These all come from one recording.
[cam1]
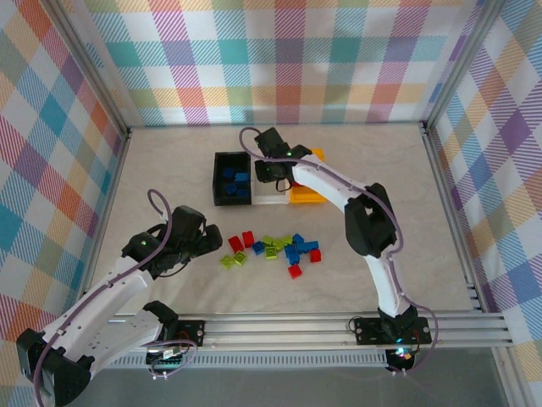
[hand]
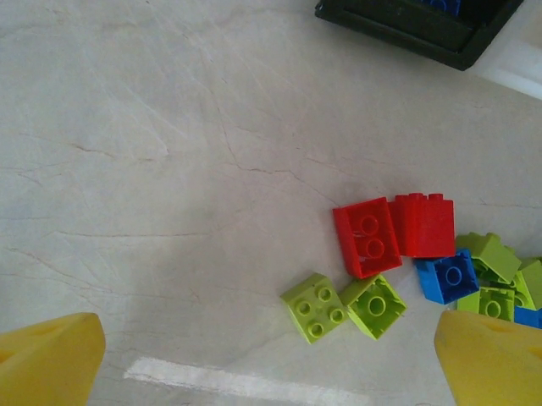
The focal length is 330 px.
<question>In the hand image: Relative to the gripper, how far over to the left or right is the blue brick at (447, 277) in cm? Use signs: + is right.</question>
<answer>+12.8</answer>
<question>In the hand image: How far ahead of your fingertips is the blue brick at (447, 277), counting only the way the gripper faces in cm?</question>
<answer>12.0</answer>
